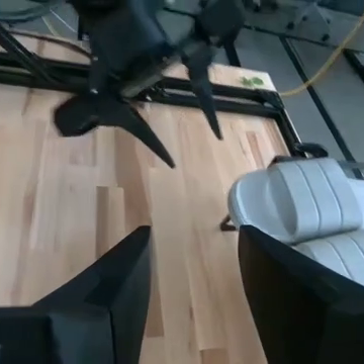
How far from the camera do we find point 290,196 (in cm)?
34.6

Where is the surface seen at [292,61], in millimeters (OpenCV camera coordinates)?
(979, -1073, 2929)

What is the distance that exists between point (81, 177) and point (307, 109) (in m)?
2.363

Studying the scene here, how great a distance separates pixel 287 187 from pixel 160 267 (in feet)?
0.707

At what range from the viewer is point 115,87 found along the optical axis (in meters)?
0.305

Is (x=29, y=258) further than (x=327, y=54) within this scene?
No

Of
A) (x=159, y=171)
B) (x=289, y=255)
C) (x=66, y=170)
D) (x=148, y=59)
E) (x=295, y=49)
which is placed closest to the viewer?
(x=289, y=255)

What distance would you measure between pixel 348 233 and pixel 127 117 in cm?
24.8

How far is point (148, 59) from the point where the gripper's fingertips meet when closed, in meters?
0.222

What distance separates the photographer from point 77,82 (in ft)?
2.045

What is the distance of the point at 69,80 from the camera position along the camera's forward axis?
0.620m

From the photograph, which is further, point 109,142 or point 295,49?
point 295,49

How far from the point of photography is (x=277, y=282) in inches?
3.04

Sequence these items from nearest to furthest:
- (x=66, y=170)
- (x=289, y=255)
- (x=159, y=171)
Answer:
(x=289, y=255) < (x=66, y=170) < (x=159, y=171)

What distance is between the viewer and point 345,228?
0.337m

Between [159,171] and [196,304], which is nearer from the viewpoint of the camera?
[196,304]

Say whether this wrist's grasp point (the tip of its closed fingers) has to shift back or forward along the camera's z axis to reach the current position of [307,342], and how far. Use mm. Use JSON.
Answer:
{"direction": "back", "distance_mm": 45}

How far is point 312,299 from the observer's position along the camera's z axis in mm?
63

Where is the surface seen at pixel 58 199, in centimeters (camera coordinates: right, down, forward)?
(-18.6, 2.6, 48.2)

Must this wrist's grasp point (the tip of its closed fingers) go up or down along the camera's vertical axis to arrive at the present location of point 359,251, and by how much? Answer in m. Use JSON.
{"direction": "down", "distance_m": 0.047}

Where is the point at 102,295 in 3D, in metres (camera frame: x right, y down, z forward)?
(-0.015, 0.021, 0.060)

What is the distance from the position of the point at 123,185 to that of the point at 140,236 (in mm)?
446

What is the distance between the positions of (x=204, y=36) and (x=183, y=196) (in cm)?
30.2

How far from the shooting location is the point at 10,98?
573mm

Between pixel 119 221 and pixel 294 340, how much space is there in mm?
437

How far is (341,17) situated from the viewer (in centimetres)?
376.7

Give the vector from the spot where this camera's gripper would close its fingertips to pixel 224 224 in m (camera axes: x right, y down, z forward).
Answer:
(0.063, 0.052, 0.430)
